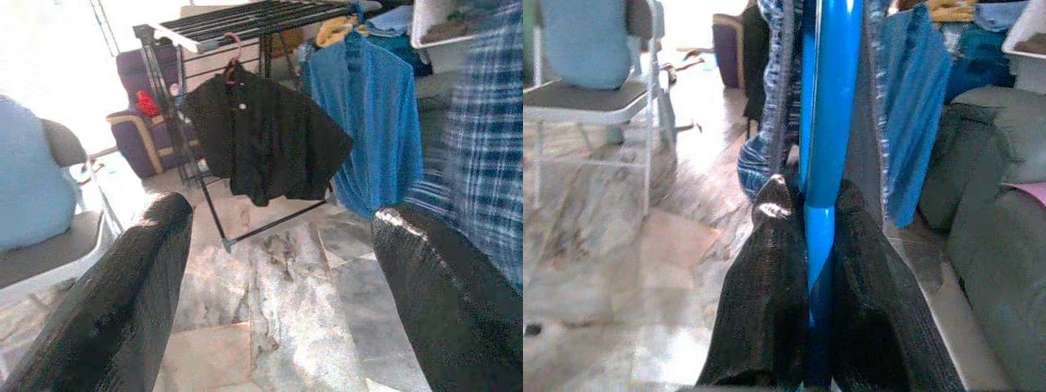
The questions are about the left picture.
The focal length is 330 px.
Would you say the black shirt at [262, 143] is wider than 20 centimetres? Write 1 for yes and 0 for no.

1

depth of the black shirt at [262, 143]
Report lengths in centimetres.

about 86.6 centimetres

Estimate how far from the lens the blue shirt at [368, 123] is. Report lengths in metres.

about 0.951 metres

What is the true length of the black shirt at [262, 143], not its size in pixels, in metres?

about 0.442 metres

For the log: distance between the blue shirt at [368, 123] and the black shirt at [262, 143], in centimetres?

about 32.5 centimetres

